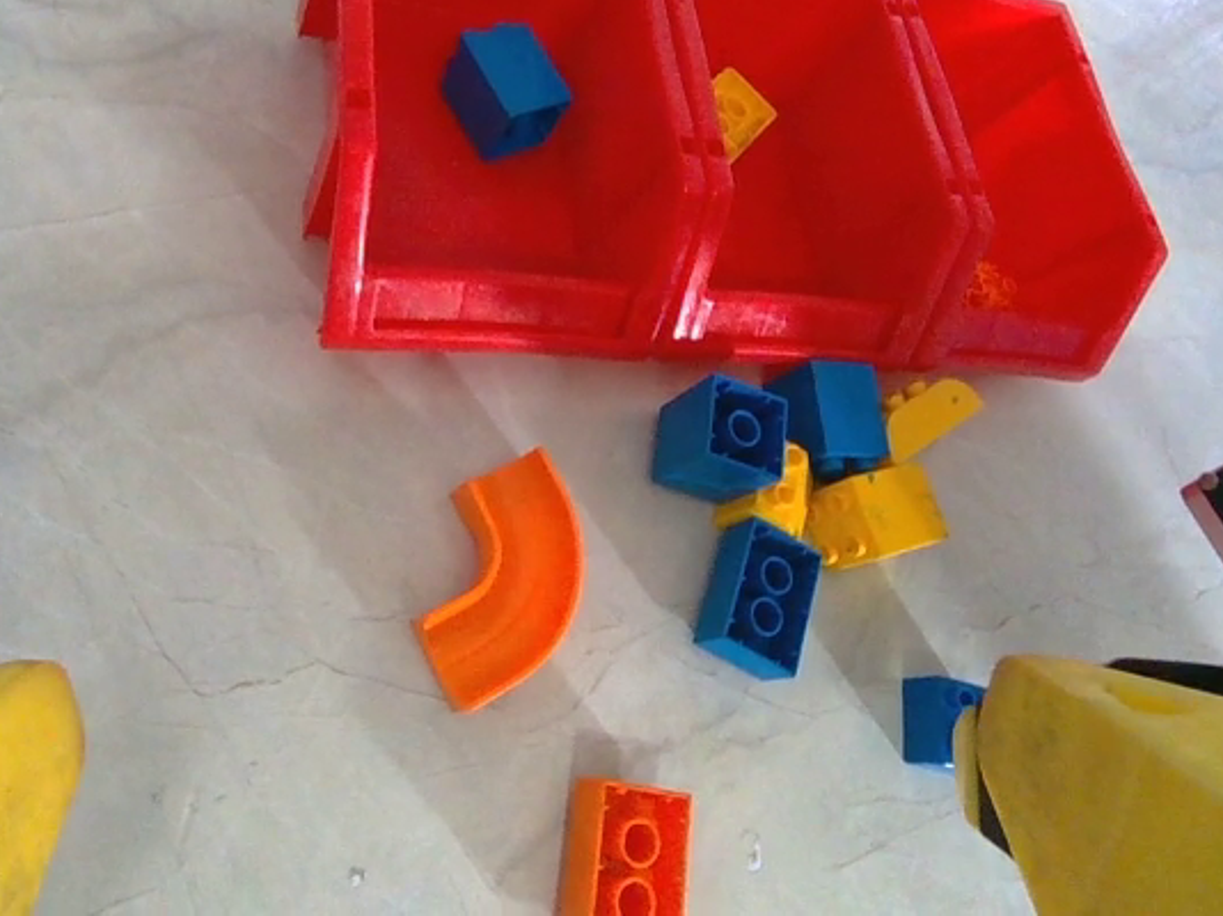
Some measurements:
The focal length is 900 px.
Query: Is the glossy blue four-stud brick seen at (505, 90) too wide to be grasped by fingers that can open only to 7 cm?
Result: No.
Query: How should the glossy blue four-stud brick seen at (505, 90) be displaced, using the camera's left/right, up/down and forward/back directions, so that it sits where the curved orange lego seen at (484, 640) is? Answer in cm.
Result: left: 0.6 / down: 19.1 / back: 5.7
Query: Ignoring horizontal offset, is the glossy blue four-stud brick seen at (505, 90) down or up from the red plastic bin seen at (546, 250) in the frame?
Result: up
